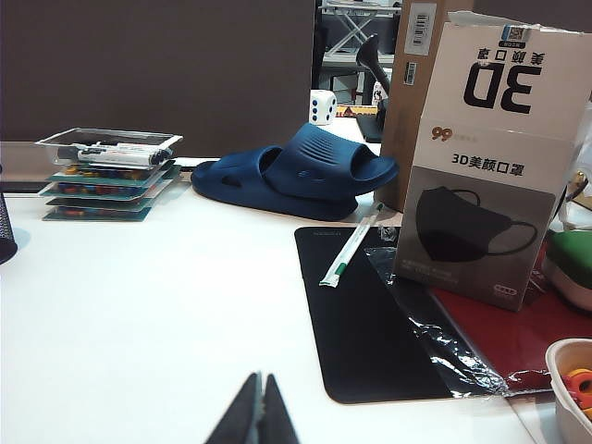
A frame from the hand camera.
**Question:** length the blue rubber slipper at [319, 166] please
(in centimetres)
**Answer:** 13.7 centimetres

**Question:** How wide does the hand have to open to take the blue rubber slipper at [319, 166]? (in centimetres)
**Answer:** 9.4 centimetres

**Question:** Which has more distance from the camera: the blue rubber slipper at [319, 166] or the mask box at [511, 83]?
**Answer:** the blue rubber slipper

**Question:** how far the mask box at [511, 83] from the blue rubber slipper at [319, 166]
(in centimetres)
**Answer:** 27.0 centimetres

